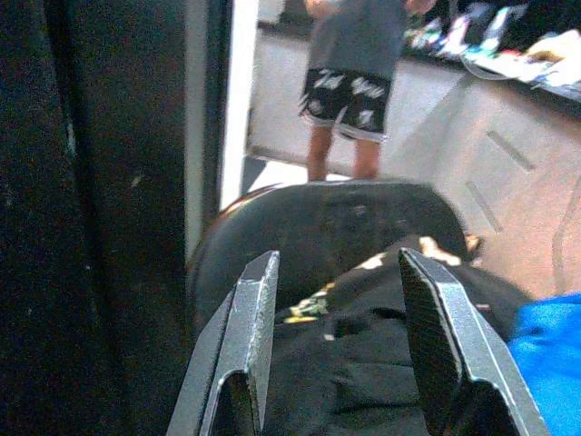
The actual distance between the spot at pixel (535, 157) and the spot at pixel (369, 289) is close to 95.7 cm.
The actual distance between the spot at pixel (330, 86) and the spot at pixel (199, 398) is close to 108.7 cm.
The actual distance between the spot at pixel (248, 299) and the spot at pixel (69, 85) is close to 14.3 cm.
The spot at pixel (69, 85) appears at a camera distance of 16.3 cm.
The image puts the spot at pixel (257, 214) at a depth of 37.9 cm.
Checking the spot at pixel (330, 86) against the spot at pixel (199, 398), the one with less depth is the spot at pixel (199, 398).
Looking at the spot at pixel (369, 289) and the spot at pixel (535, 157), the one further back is the spot at pixel (535, 157).
